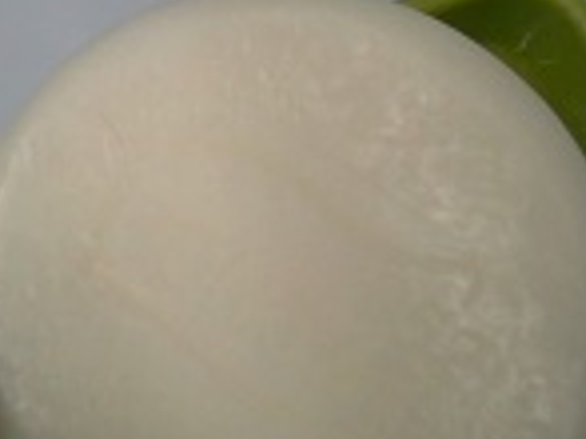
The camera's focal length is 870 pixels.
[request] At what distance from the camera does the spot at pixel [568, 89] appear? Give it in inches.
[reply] ~7.8 inches
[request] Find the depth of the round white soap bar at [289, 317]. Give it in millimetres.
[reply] ~64 millimetres
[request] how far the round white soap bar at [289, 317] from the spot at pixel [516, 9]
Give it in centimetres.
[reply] ~15.1 centimetres
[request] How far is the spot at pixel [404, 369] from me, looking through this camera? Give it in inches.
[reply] ~2.5 inches
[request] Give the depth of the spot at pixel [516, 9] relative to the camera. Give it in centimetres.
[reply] ~19.6 centimetres
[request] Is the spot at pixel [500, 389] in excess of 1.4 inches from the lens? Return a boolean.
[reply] true
